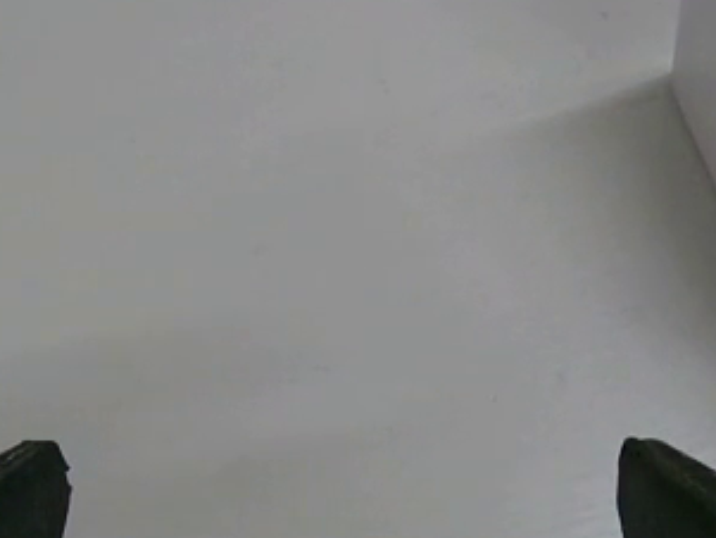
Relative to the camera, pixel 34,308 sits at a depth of 0.336 m.
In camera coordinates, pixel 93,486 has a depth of 0.297 m.
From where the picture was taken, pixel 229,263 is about 0.333 m away.
